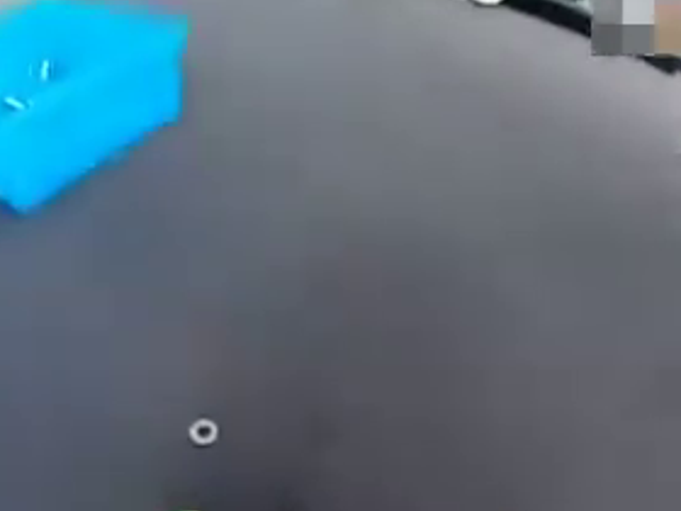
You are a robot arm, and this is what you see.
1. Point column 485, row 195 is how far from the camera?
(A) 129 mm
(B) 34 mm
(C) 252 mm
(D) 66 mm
C
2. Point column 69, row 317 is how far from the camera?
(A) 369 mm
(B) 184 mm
B
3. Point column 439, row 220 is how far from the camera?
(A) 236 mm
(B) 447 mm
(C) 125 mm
A
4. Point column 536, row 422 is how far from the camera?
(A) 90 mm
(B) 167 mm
B
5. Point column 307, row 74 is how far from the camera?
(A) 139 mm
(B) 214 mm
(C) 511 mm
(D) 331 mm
D
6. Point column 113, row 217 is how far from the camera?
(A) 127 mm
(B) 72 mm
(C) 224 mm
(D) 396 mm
C
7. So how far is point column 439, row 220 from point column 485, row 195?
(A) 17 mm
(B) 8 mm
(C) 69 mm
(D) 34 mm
D
